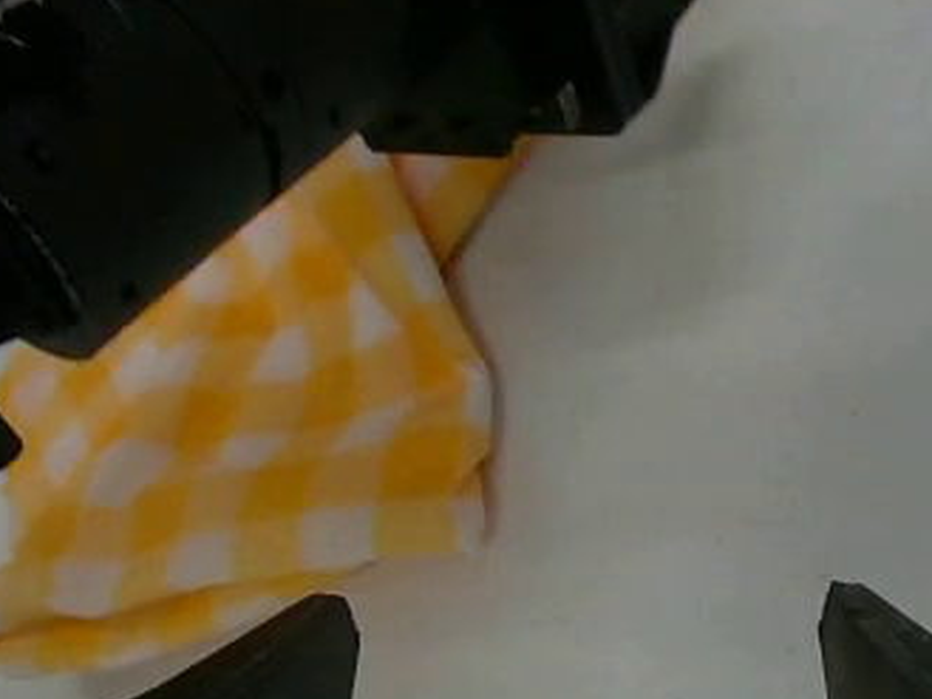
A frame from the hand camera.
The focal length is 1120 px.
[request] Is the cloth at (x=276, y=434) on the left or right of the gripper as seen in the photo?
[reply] left
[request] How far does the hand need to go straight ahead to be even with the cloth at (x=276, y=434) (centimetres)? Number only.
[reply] 20.1
